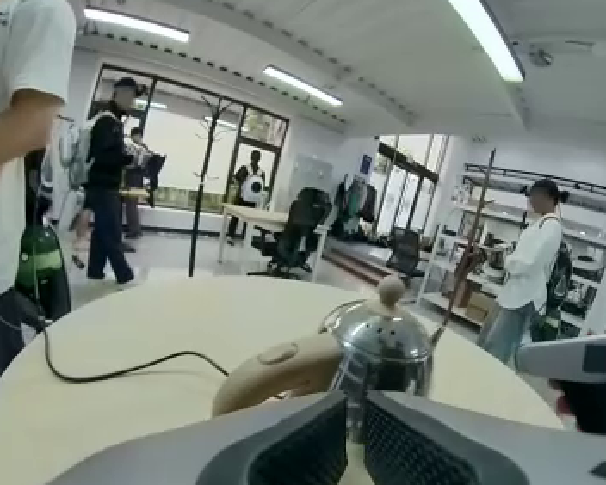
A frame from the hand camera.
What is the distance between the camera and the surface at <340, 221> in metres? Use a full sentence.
The surface at <340, 221> appears at a camera distance of 6.21 m.
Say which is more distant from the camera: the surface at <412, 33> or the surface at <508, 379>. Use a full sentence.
Of the surface at <412, 33> and the surface at <508, 379>, the more remote from the camera is the surface at <412, 33>.
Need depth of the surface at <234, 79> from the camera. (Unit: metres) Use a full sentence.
From the lens, the surface at <234, 79> is about 4.52 m away.
